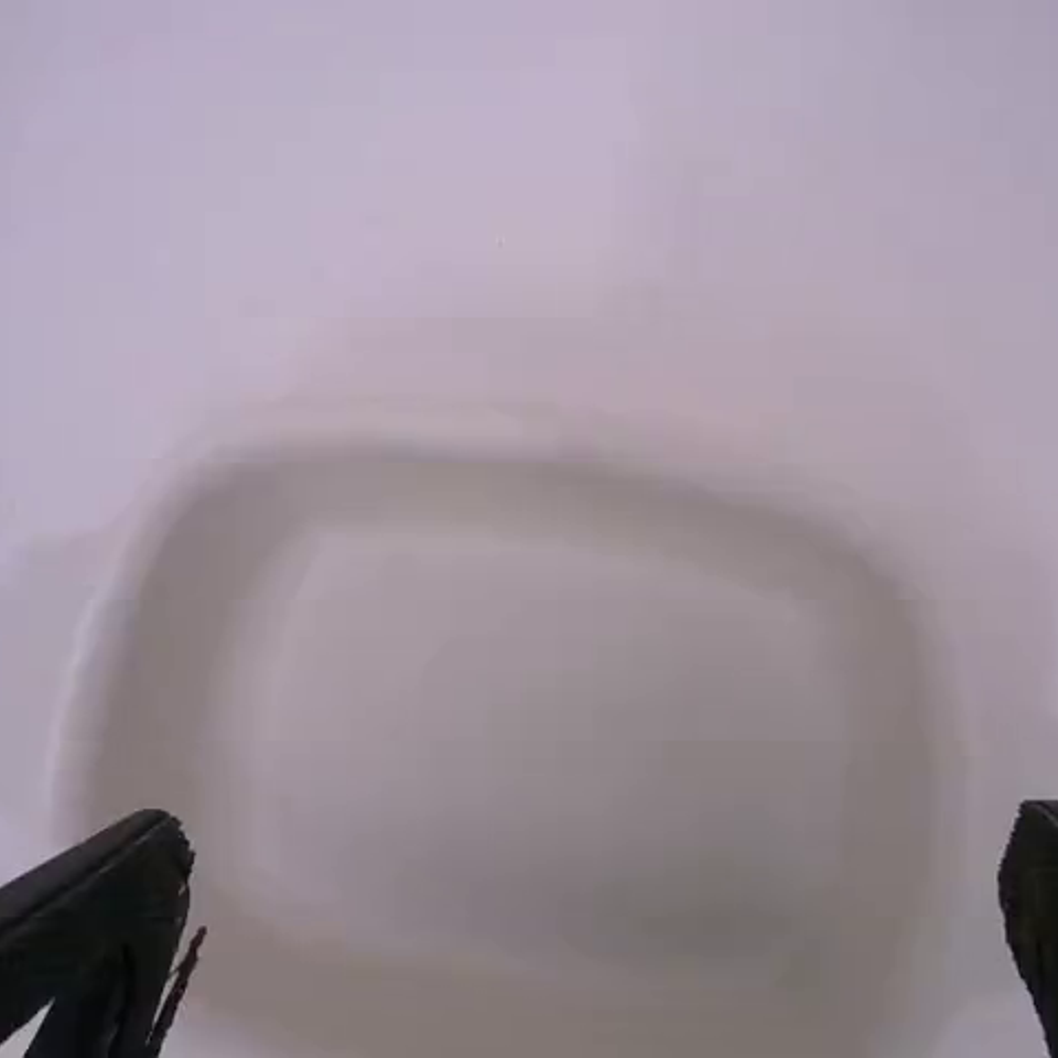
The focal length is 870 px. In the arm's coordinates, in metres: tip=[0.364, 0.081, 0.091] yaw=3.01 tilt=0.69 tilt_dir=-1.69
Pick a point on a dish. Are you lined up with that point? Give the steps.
Dish: pixel (547, 686)
Where the gripper would land, going straight down: (613, 798)
Error right in the picture: about -0.016 m
Error up in the picture: about 0.027 m
Picture right, in the arm's axes = (cos(yaw), sin(yaw)) = (cos(3.01), sin(3.01)) = (-0.991, 0.131)
Picture up, in the arm's axes = (-sin(yaw), cos(yaw)) = (-0.131, -0.991)
Move = error right * picture right + error up * picture up = -0.016 * (-0.991, 0.131) + 0.027 * (-0.131, -0.991) = (0.012, -0.029) m
Goal = tip + move = (0.364, 0.081) + (0.012, -0.029) = (0.376, 0.052) m
Length of the move = sqrt(0.012^2 + (-0.029)^2) = 0.031 m
Lined up (within 0.02 m)? 0.031 >= 0.02, so no
